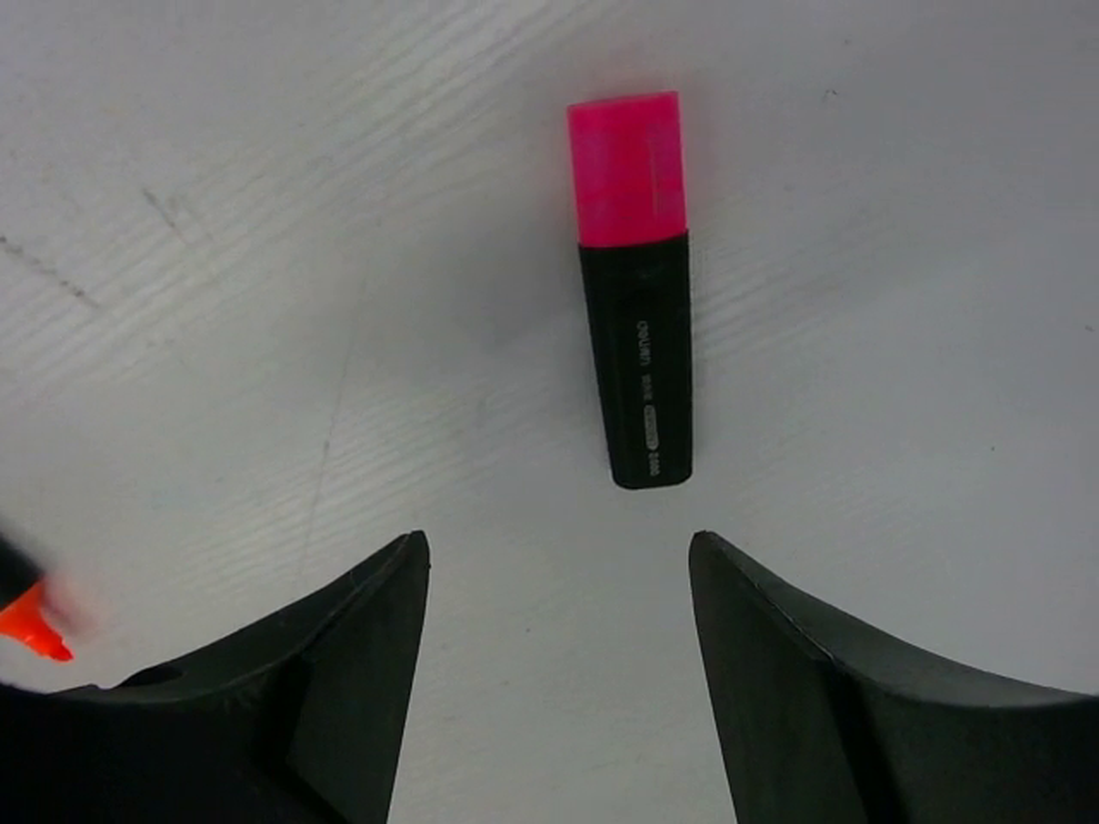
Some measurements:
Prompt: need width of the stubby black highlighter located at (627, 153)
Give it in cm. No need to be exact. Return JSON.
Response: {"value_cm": 3}

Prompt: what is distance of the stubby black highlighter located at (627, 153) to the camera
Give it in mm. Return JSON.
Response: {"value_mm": 156}

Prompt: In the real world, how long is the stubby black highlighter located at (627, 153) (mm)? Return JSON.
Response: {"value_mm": 104}

